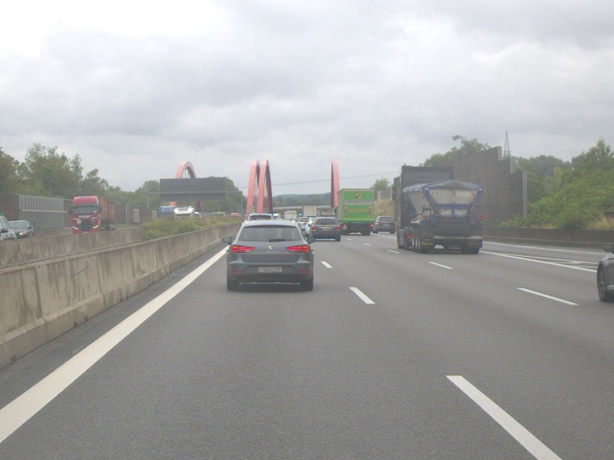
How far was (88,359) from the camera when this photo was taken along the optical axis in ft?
51.7

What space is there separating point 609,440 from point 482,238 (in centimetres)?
5039

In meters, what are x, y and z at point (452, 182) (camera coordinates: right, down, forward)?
(5.67, -1.87, 60.44)

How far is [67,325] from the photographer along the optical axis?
60.5 feet

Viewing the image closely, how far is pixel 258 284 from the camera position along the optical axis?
2883 centimetres

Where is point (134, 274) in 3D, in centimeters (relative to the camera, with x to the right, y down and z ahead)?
(-306, 79, 2728)

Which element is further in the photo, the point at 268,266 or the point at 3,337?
the point at 268,266

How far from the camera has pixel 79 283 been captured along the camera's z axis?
20.2 metres

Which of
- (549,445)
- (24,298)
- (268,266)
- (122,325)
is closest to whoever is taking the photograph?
(549,445)

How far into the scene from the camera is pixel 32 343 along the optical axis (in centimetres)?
1596

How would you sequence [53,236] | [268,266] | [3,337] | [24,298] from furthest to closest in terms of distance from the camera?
[53,236], [268,266], [24,298], [3,337]

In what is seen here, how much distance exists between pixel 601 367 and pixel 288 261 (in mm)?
13424

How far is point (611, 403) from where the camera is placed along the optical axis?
492 inches

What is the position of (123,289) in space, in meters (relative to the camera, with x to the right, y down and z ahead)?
(-2.95, 0.95, 24.82)

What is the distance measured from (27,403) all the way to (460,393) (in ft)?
11.9

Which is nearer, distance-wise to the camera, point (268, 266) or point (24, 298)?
point (24, 298)

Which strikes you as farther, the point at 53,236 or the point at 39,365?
the point at 53,236

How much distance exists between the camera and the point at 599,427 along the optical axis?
11140 mm

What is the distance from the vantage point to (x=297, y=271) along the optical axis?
28144mm

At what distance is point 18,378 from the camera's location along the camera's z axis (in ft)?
45.3

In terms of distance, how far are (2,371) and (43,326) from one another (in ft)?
8.32

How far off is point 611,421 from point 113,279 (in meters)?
13.7

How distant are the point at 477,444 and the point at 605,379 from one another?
174 inches
